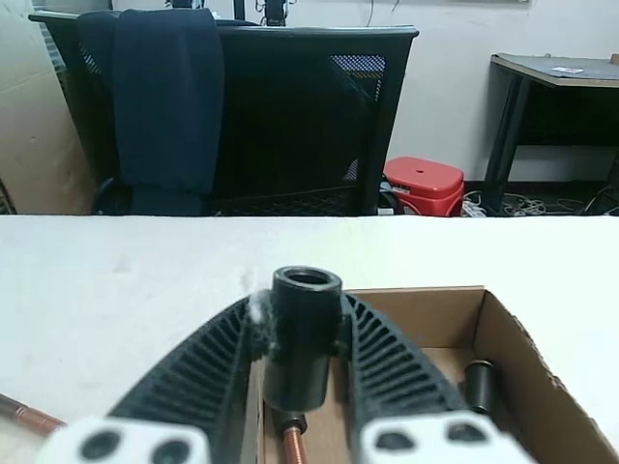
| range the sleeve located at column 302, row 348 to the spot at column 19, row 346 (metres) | 0.28 |
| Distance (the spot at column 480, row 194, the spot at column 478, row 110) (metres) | 0.63 |
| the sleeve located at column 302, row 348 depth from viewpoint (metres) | 0.13 |
